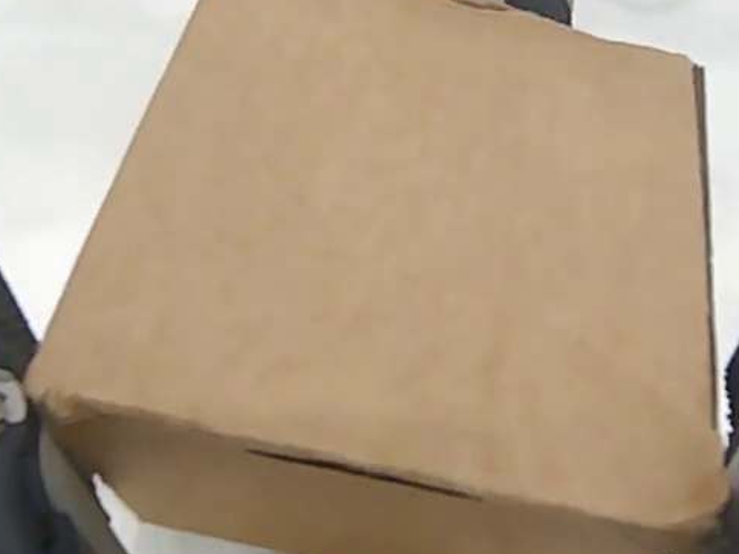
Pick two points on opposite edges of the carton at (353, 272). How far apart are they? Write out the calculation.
Actual size ≈ 7.7 cm
Edges: (105, 203), (715, 373)
Size in pixels = √((715 - 105)² + (373 - 203)²) = 633 px
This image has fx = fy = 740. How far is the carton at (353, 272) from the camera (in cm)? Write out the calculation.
Depth = focal length × actual size / size in pixels = 740 × 7.7 / 633 = 9.0 cm
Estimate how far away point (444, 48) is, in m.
0.110
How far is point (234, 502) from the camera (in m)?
0.104
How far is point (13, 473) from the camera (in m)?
0.073
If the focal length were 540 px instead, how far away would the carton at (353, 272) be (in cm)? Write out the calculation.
Depth = focal length × actual size / size in pixels = 540 × 7.7 / 633 = 6.6 cm
